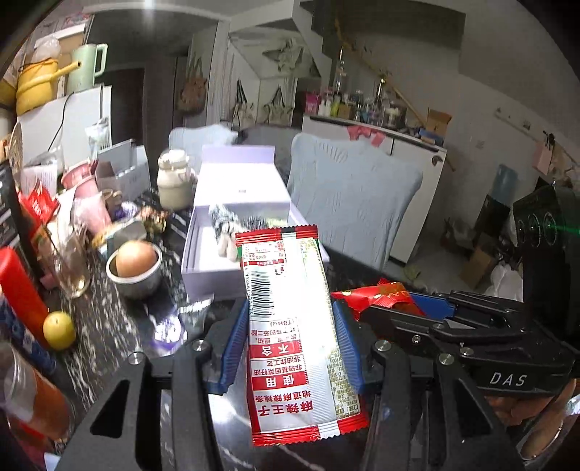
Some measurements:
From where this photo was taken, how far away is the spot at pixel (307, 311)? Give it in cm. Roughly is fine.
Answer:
12 cm
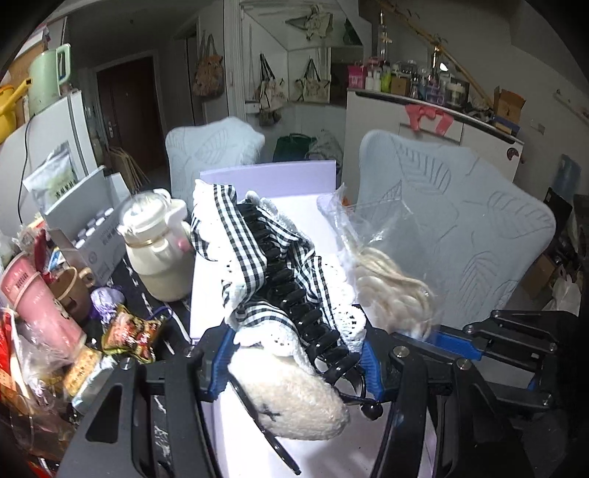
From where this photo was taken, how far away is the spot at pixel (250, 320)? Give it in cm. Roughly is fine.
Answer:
8 cm
